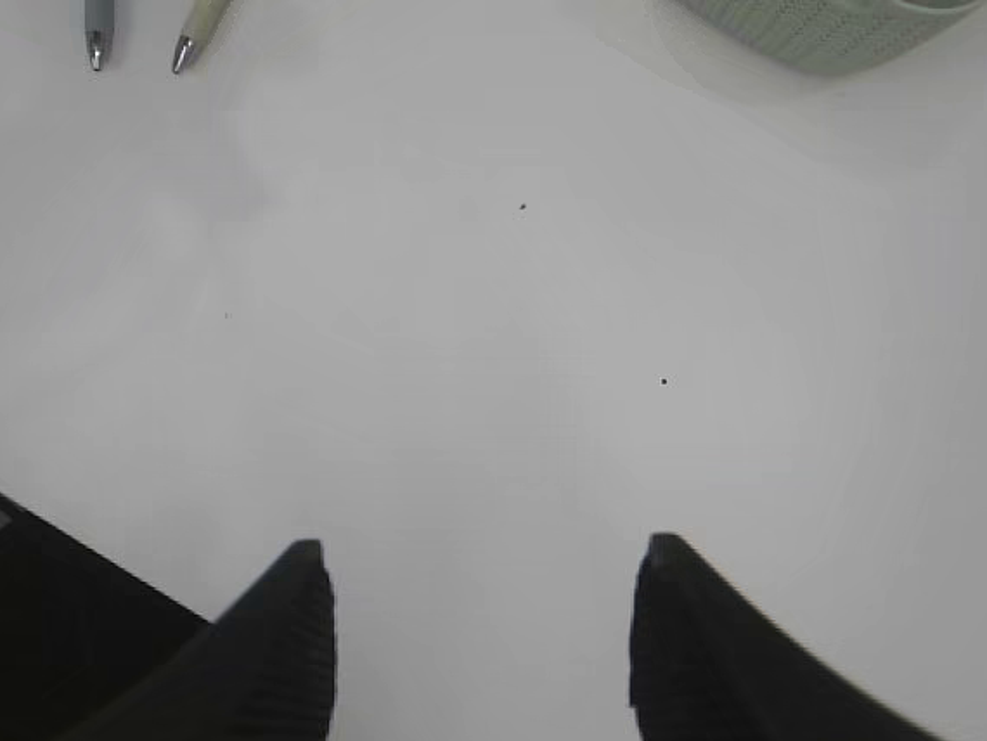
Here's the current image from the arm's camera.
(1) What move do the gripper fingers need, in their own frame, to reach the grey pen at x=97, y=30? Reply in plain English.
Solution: The move that takes the tool tip to the grey pen at x=97, y=30, in its own frame, is 16.7 centimeters left, 5.8 centimeters up and 32.6 centimeters forward.
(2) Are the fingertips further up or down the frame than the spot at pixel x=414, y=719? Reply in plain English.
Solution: The fingertips are further up in the frame.
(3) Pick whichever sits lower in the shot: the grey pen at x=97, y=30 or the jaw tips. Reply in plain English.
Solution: The jaw tips are lower in the shot.
